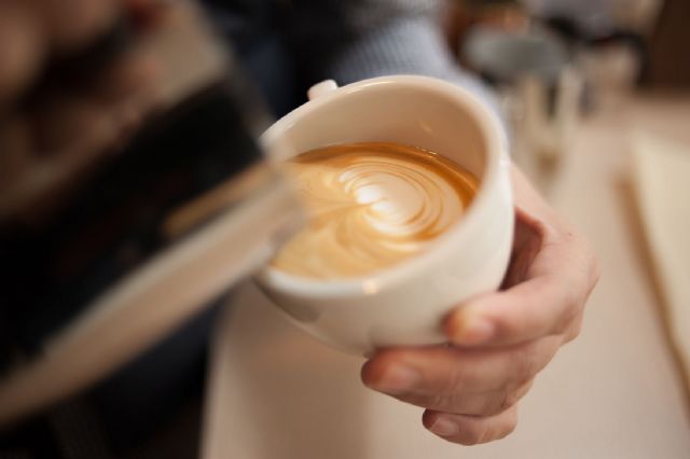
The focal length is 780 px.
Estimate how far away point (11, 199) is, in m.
0.213
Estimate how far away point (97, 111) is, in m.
0.219
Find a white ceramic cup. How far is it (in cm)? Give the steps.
Position in the image: (446, 259)
Edge pixels: (384, 345), (421, 78)
Size in pixels = sqrt((421 - 384)**2 + (345 - 78)**2) = 270 px
True size ~ 9.8 cm
Depth = focal length * true size / size in pixels = 780 * 9.8 / 270 = 28.3 cm
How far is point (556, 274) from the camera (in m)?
0.331
